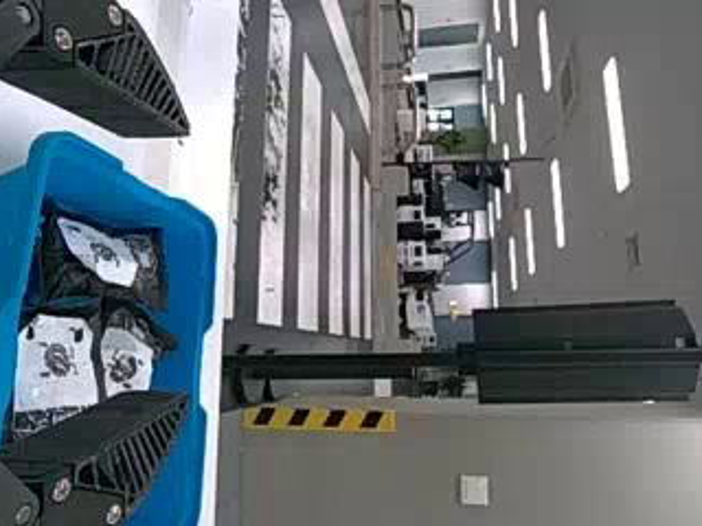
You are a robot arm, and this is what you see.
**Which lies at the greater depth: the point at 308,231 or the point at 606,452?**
point at 308,231

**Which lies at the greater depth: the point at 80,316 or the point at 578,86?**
point at 578,86

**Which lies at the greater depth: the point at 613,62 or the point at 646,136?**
point at 613,62

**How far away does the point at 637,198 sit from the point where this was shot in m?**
4.0

